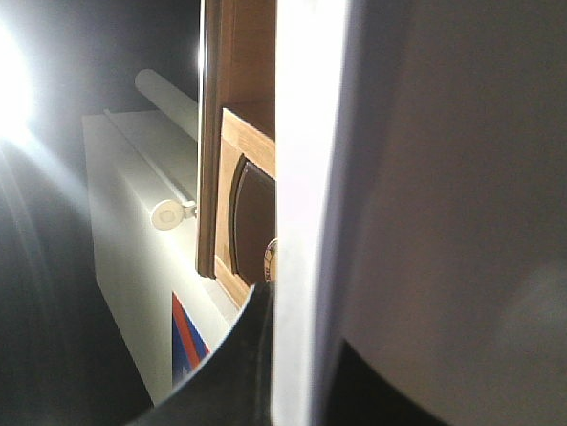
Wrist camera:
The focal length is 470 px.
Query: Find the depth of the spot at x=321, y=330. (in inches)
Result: 3.6 in, roughly.
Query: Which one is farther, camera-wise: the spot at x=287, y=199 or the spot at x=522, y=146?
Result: The spot at x=522, y=146 is farther.
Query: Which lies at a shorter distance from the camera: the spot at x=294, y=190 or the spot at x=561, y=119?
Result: The spot at x=294, y=190, by the look of it.
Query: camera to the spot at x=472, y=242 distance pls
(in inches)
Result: The spot at x=472, y=242 sits about 6.3 in away.
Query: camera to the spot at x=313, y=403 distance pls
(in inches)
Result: It's roughly 2.8 in from the lens.
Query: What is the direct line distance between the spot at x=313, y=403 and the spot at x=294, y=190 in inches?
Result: About 1.3 in, straight-line.
